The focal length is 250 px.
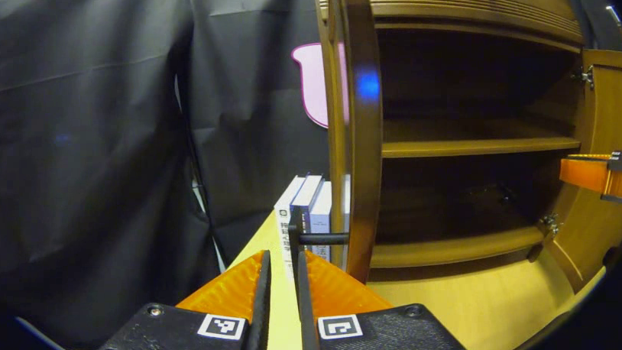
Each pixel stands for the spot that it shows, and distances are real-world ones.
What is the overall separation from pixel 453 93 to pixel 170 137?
0.764m

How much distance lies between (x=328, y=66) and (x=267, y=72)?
388 millimetres

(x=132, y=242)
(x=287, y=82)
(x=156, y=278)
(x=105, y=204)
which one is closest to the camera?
(x=105, y=204)

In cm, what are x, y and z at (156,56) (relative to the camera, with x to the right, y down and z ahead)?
(-34.5, -29.0, 40.5)

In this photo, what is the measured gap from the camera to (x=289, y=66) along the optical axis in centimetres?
67.7

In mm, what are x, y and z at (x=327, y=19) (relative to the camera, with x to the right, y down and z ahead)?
(31, -258, 294)

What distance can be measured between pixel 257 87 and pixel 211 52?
0.180 meters

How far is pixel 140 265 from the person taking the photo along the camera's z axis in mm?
463

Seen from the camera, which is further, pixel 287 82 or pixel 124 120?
pixel 287 82

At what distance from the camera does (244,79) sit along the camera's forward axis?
628 millimetres

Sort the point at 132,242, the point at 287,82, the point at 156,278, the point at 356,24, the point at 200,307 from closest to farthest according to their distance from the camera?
the point at 200,307 → the point at 356,24 → the point at 132,242 → the point at 156,278 → the point at 287,82

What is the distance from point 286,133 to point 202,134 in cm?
26.5

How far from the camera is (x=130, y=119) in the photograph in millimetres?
388

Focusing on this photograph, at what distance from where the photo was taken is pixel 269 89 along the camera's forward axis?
27.01 inches

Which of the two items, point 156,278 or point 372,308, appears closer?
point 372,308

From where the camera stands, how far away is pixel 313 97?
0.727 meters

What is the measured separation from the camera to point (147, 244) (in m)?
0.490

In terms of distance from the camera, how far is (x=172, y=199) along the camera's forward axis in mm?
591

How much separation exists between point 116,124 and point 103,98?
0.067 metres

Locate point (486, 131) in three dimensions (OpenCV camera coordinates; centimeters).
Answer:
(38.7, -8.8, 42.8)

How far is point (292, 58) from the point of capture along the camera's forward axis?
26.28 inches

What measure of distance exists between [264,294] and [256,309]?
0.044ft

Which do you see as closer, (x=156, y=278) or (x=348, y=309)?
(x=348, y=309)
